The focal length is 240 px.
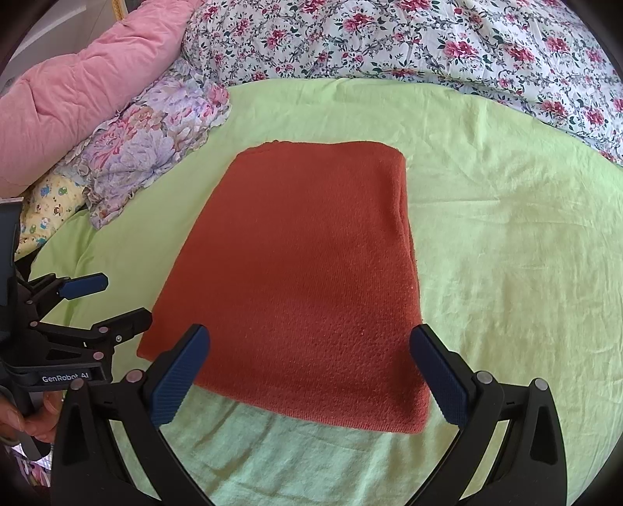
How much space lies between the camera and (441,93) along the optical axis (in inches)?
10.37

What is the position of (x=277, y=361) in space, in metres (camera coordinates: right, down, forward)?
(-0.019, 0.065, 0.139)

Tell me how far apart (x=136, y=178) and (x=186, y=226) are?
0.279 metres

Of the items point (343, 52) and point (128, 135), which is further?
point (128, 135)

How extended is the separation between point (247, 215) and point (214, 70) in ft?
1.671

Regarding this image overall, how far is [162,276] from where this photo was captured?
0.255 m

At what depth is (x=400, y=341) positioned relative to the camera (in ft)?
0.428

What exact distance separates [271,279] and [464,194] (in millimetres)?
239

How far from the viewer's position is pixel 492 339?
145 millimetres

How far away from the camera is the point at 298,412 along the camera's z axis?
0.403 feet

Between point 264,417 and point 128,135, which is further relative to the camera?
point 128,135

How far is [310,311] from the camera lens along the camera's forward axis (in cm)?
15.3

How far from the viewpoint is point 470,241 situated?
7.97 inches

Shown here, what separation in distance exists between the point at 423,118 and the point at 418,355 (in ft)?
1.112

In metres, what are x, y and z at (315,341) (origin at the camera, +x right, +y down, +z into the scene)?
(0.004, 0.052, 0.142)

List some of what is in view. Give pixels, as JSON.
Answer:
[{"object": "yellow printed cloth", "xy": [46, 206]}]

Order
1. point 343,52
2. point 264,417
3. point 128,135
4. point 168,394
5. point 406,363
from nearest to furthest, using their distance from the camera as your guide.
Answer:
1. point 168,394
2. point 406,363
3. point 264,417
4. point 343,52
5. point 128,135

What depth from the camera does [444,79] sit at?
26.1 cm
